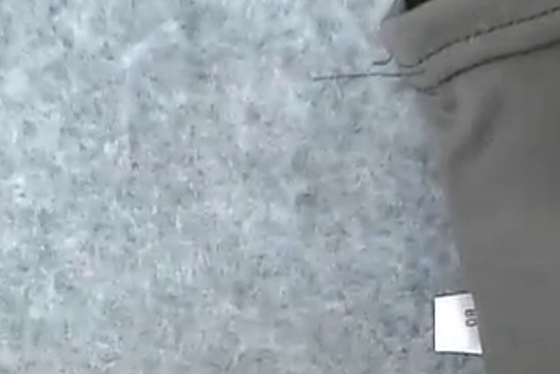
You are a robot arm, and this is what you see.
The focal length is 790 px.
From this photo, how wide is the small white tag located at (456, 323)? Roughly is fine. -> Edge to edge, the small white tag located at (456, 323) spans 0.01 metres.
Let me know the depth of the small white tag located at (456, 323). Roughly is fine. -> From the lens, the small white tag located at (456, 323) is about 0.20 metres away.
